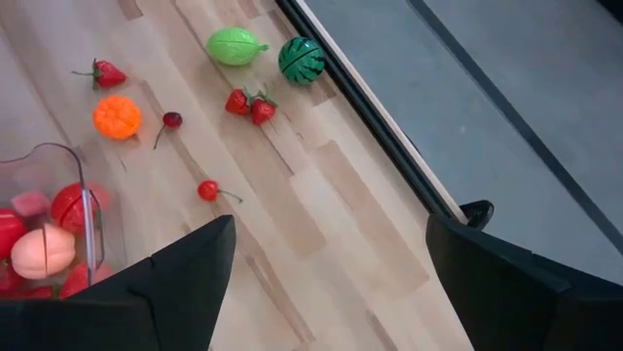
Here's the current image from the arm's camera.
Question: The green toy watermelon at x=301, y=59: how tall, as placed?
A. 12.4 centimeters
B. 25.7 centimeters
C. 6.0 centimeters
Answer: C. 6.0 centimeters

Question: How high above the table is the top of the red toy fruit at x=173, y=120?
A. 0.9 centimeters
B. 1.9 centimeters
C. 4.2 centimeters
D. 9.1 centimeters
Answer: B. 1.9 centimeters

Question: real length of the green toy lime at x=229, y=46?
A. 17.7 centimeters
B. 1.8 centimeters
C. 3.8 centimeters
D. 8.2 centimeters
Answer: D. 8.2 centimeters

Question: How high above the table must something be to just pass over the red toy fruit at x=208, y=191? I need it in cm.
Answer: 1.8 centimeters

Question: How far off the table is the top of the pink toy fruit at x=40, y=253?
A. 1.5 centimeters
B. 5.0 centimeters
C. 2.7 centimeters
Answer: B. 5.0 centimeters

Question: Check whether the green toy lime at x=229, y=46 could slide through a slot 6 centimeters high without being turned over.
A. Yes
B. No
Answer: A. Yes

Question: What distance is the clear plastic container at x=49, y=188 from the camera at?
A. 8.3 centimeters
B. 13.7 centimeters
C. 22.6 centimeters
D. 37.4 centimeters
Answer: D. 37.4 centimeters

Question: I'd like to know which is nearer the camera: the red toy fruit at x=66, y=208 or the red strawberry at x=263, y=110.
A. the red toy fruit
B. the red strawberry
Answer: A. the red toy fruit

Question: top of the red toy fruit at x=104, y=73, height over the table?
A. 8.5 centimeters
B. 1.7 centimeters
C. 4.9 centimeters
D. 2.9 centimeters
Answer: D. 2.9 centimeters

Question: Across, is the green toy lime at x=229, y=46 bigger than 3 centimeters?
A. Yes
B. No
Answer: A. Yes

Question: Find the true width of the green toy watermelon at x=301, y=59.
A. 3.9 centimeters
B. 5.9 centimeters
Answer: B. 5.9 centimeters

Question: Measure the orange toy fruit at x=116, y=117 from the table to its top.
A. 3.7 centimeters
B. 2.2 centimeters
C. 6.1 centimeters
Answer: A. 3.7 centimeters

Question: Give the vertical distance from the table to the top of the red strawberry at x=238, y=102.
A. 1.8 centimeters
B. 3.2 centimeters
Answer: B. 3.2 centimeters

